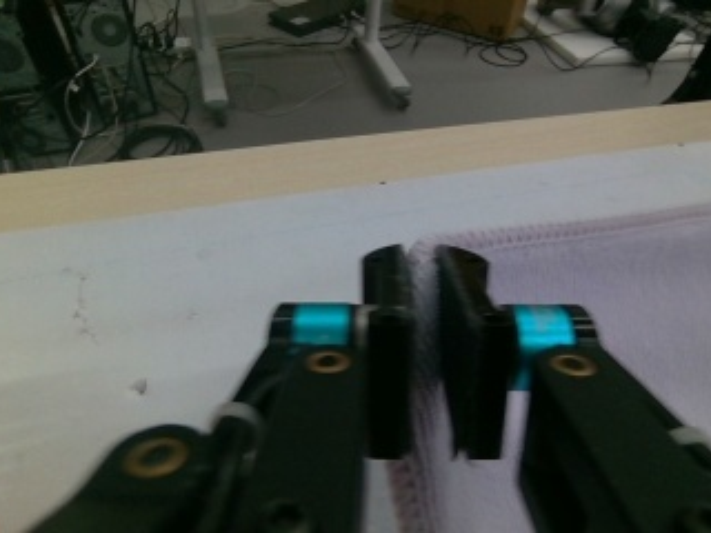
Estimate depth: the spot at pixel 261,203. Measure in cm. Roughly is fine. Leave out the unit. 24
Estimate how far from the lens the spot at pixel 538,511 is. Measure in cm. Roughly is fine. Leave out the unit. 7
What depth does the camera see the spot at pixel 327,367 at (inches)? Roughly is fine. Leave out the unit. 3
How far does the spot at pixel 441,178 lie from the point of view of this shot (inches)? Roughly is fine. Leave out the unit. 10
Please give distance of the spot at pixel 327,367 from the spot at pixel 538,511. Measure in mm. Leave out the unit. 37
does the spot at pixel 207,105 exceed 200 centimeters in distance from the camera No
